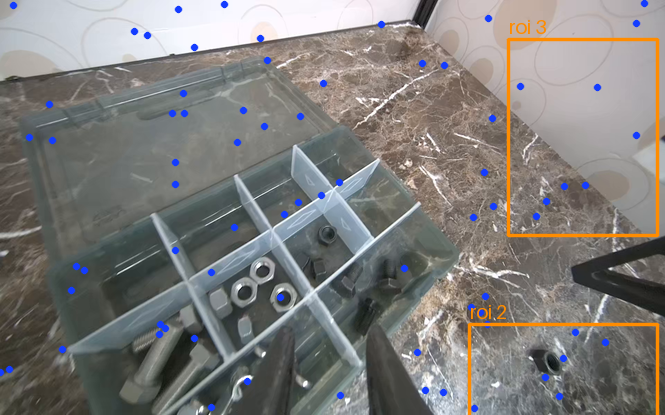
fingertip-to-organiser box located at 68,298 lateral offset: Left: 19.2 centimetres
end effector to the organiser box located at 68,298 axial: 6.1 centimetres
